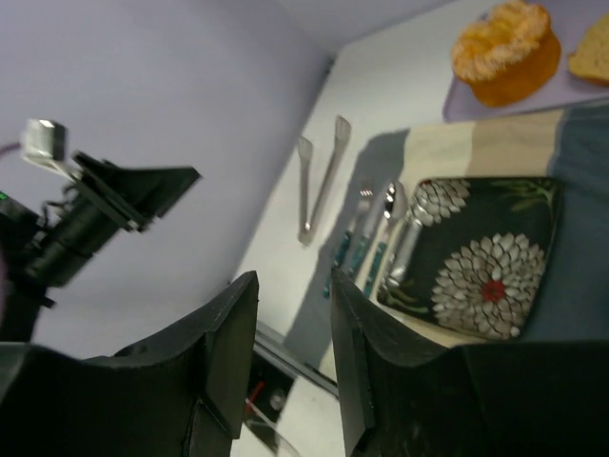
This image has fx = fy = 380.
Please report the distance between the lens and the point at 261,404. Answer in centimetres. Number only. 60.8
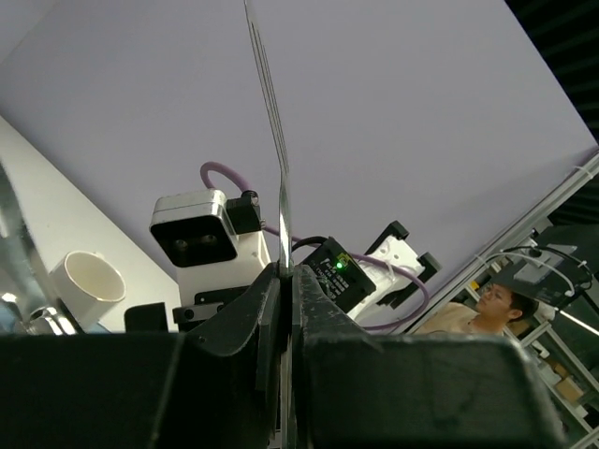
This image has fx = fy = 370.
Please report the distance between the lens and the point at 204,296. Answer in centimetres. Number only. 22.6
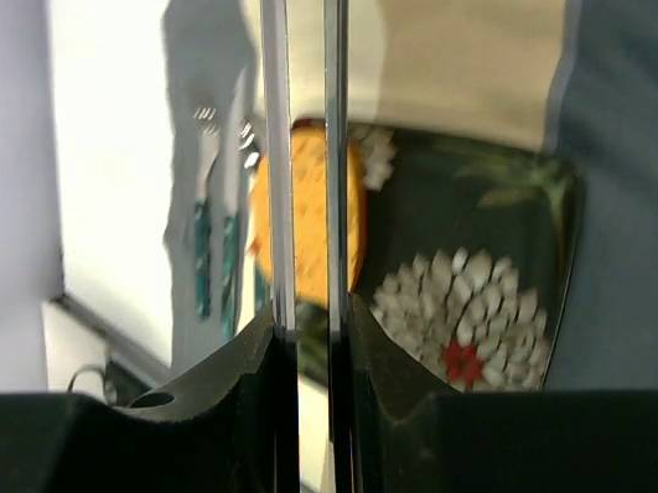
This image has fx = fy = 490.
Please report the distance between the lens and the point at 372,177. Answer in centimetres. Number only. 31.1
